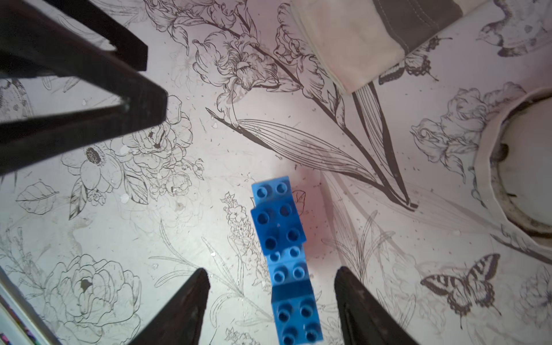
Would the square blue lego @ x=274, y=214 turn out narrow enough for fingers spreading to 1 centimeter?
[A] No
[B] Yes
A
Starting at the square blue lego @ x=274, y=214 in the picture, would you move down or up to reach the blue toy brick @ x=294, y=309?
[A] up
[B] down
B
